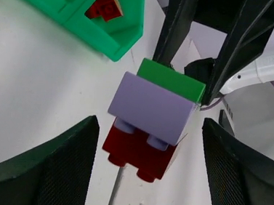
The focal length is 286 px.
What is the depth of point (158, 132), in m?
0.113
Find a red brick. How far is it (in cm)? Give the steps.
Location: (139, 152)
Edges: (107, 138), (167, 167)
Apparent size = sqrt((167 - 107)^2 + (167 - 138)^2) = 67 px
Physical size ≈ 3.0 cm
Distance from the camera = focal length * physical size / apparent size = 286 * 3.0 / 67 = 12.8 cm
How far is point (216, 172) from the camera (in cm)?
10.9
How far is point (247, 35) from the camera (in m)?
0.175
